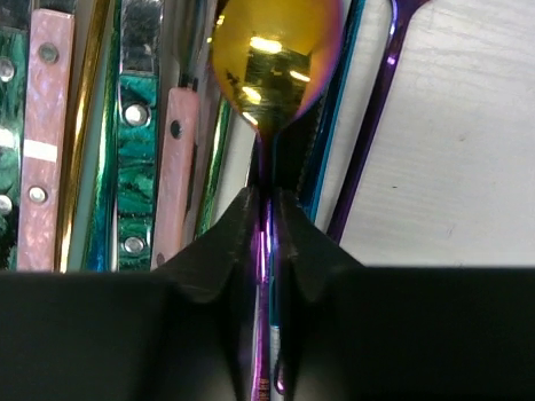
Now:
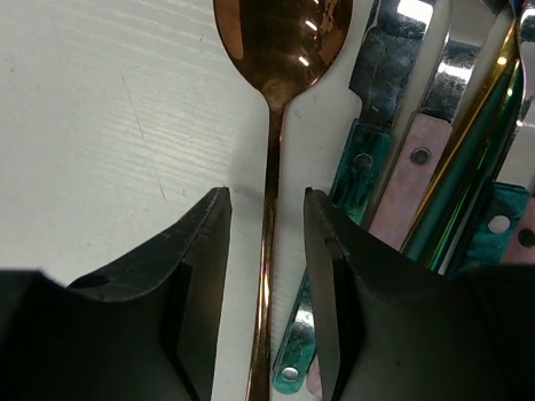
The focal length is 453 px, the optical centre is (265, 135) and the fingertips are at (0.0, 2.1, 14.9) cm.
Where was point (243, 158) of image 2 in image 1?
out of view
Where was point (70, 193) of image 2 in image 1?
out of view
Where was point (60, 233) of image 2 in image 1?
out of view
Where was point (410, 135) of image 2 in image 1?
[33, 33]
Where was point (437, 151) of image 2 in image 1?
[63, 45]
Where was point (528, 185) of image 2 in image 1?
[154, 68]
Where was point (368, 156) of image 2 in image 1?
[6, 61]
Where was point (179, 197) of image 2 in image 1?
out of view
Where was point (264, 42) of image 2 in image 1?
out of view
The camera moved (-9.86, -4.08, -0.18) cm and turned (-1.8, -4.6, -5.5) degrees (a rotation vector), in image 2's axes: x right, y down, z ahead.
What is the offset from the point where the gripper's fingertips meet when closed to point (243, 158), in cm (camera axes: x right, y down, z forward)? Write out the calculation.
Match in image 1: out of view, so can't triangulate
Estimated depth ≈ 15.6 cm
Right of the camera = (x - centre x) * depth / focal length = (243 - 265) * 15.6 / 453 = -0.8 cm
Down from the camera = (y - centre y) * depth / focal length = (158 - 135) * 15.6 / 453 = 0.8 cm
Offset = (right, down, depth) - fingertips = (-0.8, 0.8, 15.6) - (0.0, 2.1, 14.9) = (-0.8, -1.3, 0.7) cm
If I closed now, would that point be between the fingertips? maybe
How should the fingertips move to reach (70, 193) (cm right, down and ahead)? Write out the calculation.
Match in image 1: out of view, so can't triangulate
Estimated depth ≈ 16.8 cm
Right of the camera = (x - centre x) * depth / focal length = (70 - 265) * 16.8 / 453 = -7.2 cm
Down from the camera = (y - centre y) * depth / focal length = (193 - 135) * 16.8 / 453 = 2.2 cm
Offset = (right, down, depth) - fingertips = (-7.2, 2.2, 16.8) - (0.0, 2.1, 14.9) = (-7.2, 0.1, 1.9) cm
If I closed now, would that point be between the fingertips? no
